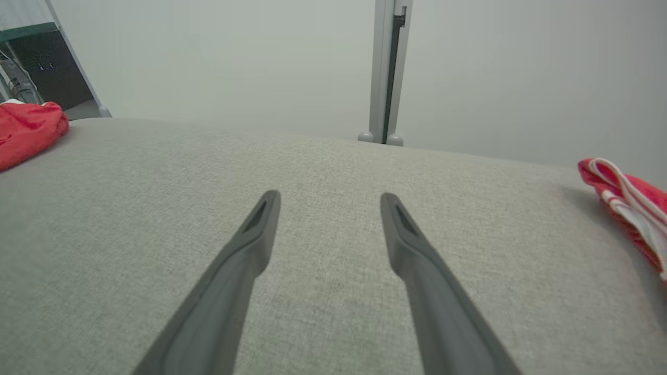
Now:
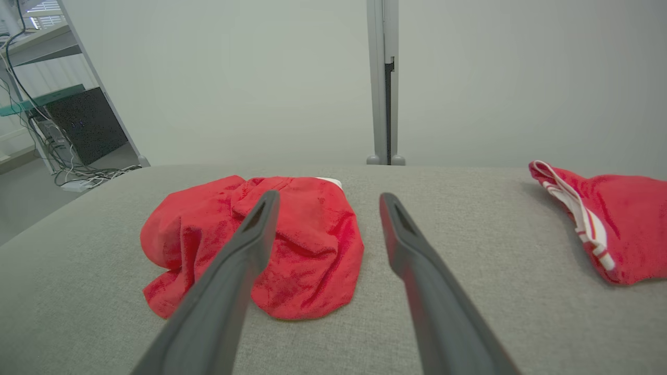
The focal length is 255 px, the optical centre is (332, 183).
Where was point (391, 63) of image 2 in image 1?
[401, 16]
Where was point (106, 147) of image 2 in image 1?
[77, 95]
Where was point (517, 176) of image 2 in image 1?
[552, 177]
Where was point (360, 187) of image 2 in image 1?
[340, 170]
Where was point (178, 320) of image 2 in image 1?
on the gripper
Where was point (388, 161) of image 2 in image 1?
[384, 140]
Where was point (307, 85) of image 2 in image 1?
[295, 35]
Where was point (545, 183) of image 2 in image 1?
[606, 193]
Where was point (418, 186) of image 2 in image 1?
[420, 177]
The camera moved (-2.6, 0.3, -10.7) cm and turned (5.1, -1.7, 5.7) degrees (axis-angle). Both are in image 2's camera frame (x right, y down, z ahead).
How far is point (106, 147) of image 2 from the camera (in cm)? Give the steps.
Same point in image 1: (77, 95)
Lens distortion: too large to triangulate
Depth ≈ 172.8 cm
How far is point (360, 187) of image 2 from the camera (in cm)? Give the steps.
Same point in image 1: (340, 170)
Lens distortion: small
With the camera's turn undone = (340, 170) rotated by (-5.1, 1.7, -5.7) degrees = (347, 192)
Disparity in x = 347 − 360 = -13 px
Pixels from centre = 347 − 332 = 15 px
Depth = (focal length × move right − pixels from centre × move ahead) / disparity = (255 × (-2.6) − 15 × (-10.7)) / (-13) = (-663 − (-160.5)) / (-13) = -502.5 / (-13) = 38.7 cm
